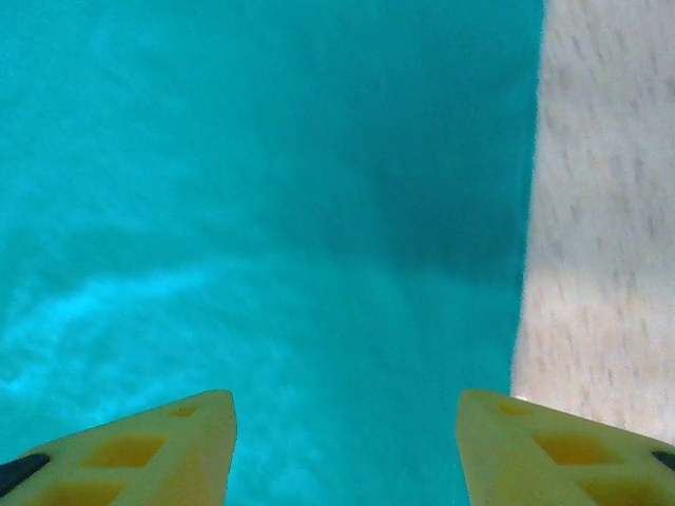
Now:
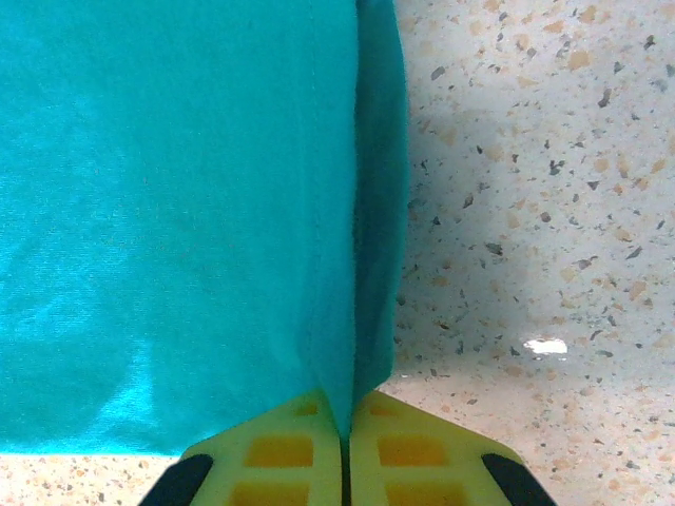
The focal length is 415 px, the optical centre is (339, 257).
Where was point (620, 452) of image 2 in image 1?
out of view
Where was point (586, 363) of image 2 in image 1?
out of view
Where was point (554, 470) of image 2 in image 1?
out of view
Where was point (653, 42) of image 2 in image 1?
out of view
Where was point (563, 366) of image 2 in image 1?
out of view
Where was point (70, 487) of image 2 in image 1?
out of view
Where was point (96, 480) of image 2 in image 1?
out of view
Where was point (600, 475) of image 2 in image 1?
out of view
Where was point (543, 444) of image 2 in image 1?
out of view
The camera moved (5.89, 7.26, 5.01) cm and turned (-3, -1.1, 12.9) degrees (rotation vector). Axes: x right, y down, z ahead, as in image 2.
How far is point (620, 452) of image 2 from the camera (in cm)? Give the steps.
Same point in image 1: out of view, so can't triangulate
Depth ≈ 10.4 cm
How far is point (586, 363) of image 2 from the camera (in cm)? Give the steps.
Same point in image 1: out of view, so can't triangulate
Depth ≈ 10.1 cm
